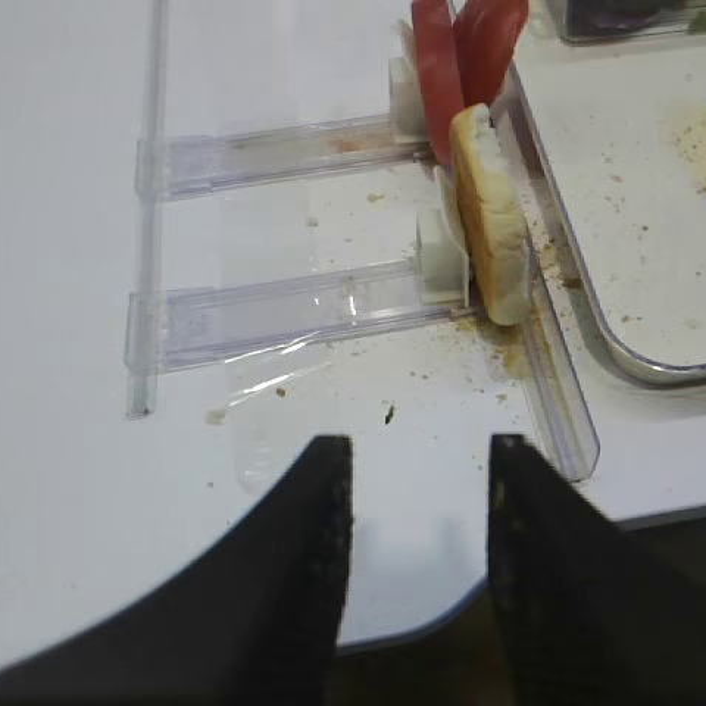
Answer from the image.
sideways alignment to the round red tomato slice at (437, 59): Right by 0.011m.
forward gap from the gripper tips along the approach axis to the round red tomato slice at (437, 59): 0.235m.
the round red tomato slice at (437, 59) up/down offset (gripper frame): Up by 0.060m.
